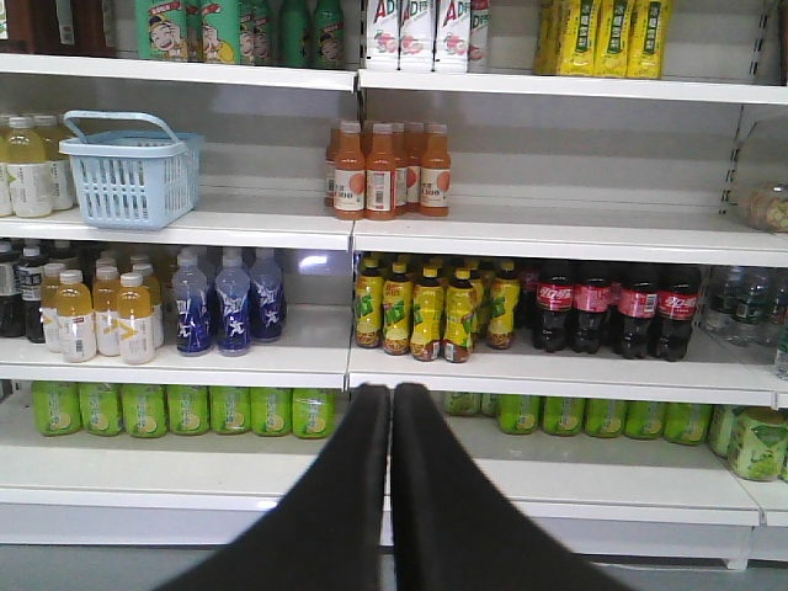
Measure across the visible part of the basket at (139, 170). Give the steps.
Real size ~ 24.3 cm
Endpoints: (72, 168), (197, 173)
Apparent size = sqrt((197 - 72)**2 + (173 - 168)**2) = 125 px
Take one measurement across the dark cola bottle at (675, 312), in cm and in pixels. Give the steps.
Real size ~ 7.8 cm
Endpoints: (657, 308), (693, 316)
Apparent size = sqrt((693 - 657)**2 + (316 - 308)**2) = 37 px
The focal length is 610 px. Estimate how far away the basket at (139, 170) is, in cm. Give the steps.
Distance from the camera = focal length * real size / apparent size = 610 * 24.3 / 125 = 118.6 cm
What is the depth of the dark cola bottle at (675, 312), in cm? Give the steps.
Distance from the camera = focal length * real size / apparent size = 610 * 7.8 / 37 = 128.6 cm
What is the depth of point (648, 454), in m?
1.25
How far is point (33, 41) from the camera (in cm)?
114.2
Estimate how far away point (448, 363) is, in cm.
112.0
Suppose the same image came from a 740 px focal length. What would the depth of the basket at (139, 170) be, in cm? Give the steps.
Distance from the camera = focal length * real size / apparent size = 740 * 24.3 / 125 = 143.9 cm
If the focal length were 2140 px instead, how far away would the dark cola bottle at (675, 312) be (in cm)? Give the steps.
Distance from the camera = focal length * real size / apparent size = 2140 * 7.8 / 37 = 451.1 cm
